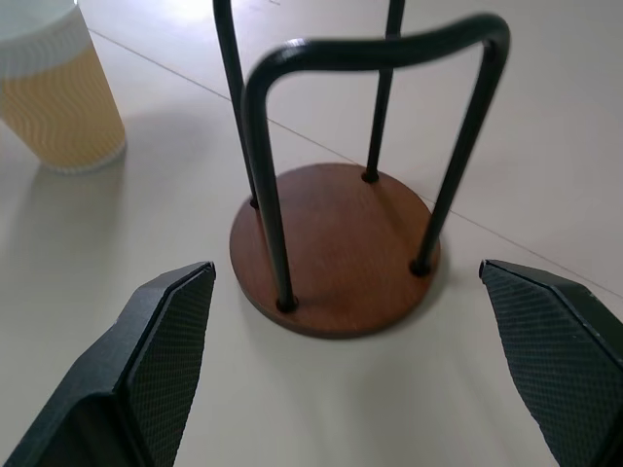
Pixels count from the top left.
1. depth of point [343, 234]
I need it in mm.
It's 202 mm away.
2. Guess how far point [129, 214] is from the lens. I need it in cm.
About 22.3 cm.
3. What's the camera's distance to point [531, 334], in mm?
The depth is 80 mm.
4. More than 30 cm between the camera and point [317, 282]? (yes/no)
no
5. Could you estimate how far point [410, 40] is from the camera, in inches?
It's about 3.1 in away.
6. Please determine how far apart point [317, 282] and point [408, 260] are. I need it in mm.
Just about 47 mm.
